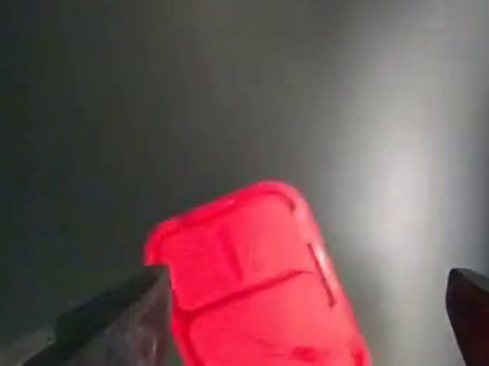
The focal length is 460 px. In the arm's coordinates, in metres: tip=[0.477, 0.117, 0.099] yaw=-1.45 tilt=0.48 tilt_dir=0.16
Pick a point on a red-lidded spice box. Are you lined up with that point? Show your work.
Red-lidded spice box: at (255, 309)
Spot straight below the gripper: (307, 282)
Offset right in the image ≈ -0.013 m
Offset up in the image ≈ -0.007 m
Image right, in the arm's axes = (cos(yaw), sin(yaw)) = (cos(-1.45), sin(-1.45)) = (0.121, -0.993)
Image up, in the arm's axes = (-sin(yaw), cos(yaw)) = (0.993, 0.121)
Move = offset right × image right + offset up × image up = -0.013 × (0.121, -0.993) + (-0.007) × (0.993, 0.121) = (-0.009, 0.012) m
New position = tip + move = (0.477, 0.117) + (-0.009, 0.012) = (0.468, 0.129) m
Length of the move = √((-0.009)² + 0.012²) = 0.015 m
Lined up (within 0.02 m)? 0.015 < 0.02, so yes
